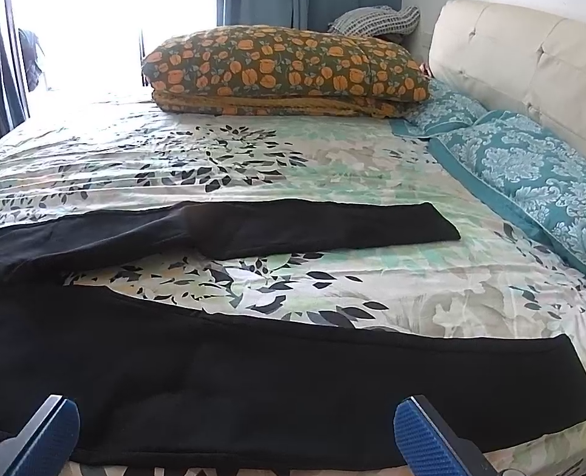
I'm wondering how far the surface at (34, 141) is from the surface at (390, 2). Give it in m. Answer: Approximately 2.467 m.
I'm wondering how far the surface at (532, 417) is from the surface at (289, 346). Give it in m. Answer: Approximately 0.293 m.
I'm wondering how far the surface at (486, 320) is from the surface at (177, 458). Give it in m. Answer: Approximately 0.409 m.
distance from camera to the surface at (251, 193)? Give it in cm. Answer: It's about 73.1 cm away.
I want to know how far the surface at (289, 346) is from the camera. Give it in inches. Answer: Depth: 15.0 in.
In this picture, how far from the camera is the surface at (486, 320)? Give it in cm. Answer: The surface at (486, 320) sits about 44.6 cm away.
